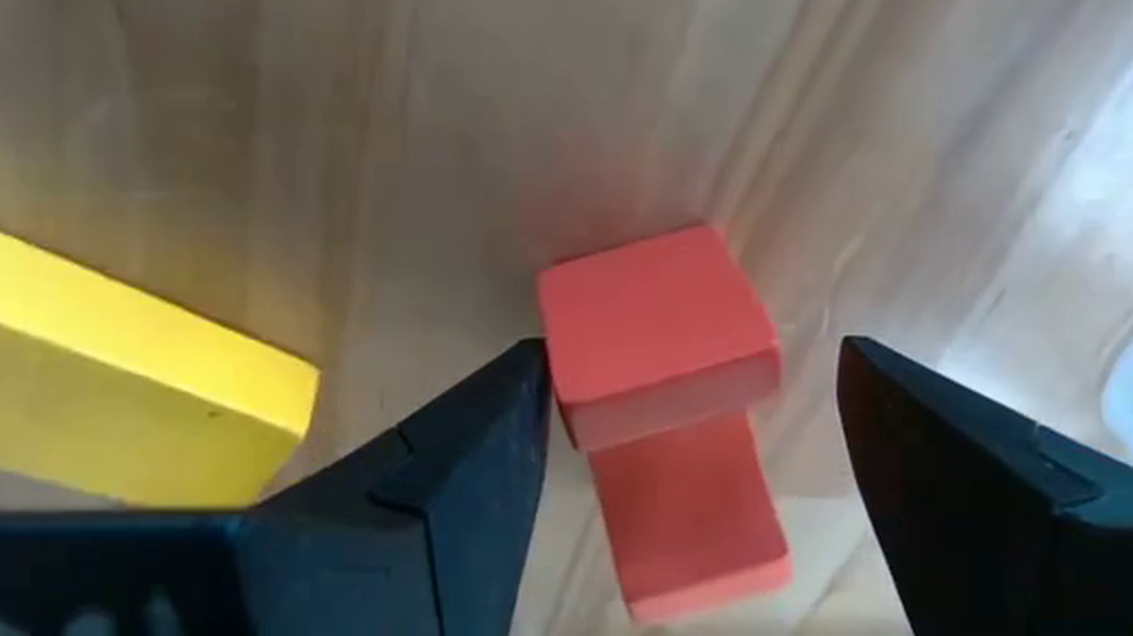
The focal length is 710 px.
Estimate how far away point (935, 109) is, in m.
0.113
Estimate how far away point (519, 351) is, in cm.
9.8
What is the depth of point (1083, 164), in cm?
12.7
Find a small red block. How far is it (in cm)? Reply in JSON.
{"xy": [656, 332], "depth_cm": 9.8}
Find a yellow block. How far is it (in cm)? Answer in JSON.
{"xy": [103, 386], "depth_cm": 9.1}
